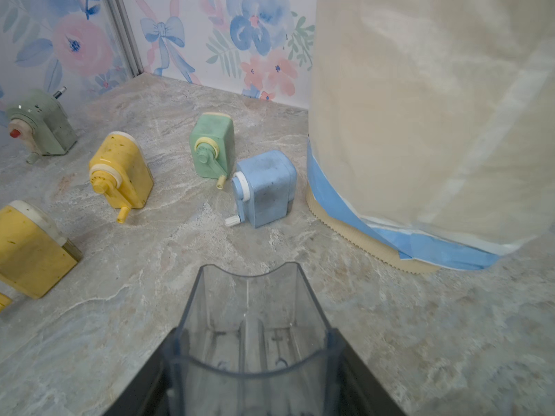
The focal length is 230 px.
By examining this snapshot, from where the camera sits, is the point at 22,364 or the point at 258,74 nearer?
the point at 22,364

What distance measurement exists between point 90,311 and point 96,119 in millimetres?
425

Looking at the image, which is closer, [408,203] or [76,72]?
[408,203]

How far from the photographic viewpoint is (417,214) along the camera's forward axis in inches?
8.04

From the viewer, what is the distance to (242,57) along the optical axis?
0.562 metres

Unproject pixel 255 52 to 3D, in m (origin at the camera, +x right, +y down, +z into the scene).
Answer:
(-0.054, -0.340, 0.543)

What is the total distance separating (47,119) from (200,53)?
1.243 feet

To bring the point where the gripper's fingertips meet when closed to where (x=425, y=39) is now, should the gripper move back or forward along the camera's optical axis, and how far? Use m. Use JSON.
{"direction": "forward", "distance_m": 0.047}

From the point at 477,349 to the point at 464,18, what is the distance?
278mm

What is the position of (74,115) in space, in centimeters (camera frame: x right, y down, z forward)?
(-45.3, -19.2, 48.6)

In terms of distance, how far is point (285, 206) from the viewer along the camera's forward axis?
317mm

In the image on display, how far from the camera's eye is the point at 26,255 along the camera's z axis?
0.216m

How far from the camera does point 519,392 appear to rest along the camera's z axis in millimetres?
233

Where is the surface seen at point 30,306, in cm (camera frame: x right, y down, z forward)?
(-27.3, 10.2, 23.6)

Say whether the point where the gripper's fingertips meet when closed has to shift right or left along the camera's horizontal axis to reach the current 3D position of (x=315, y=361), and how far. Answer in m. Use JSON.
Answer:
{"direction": "right", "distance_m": 0.019}

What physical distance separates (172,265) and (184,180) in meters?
0.149

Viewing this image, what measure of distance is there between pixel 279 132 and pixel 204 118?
0.184 metres

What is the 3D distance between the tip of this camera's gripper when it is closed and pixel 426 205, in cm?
16.8

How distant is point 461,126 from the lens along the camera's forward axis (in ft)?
0.504

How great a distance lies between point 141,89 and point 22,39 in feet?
0.740

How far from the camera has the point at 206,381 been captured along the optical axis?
70 mm

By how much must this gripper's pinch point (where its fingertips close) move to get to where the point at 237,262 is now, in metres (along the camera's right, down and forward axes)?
(-0.045, 0.013, 0.197)

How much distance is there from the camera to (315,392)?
7.5 centimetres

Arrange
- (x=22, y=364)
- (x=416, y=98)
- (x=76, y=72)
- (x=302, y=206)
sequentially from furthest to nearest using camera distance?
(x=76, y=72)
(x=302, y=206)
(x=22, y=364)
(x=416, y=98)

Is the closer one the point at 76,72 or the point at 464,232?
the point at 464,232

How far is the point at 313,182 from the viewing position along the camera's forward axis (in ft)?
0.920

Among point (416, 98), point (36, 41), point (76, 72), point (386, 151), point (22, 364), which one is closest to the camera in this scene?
point (416, 98)
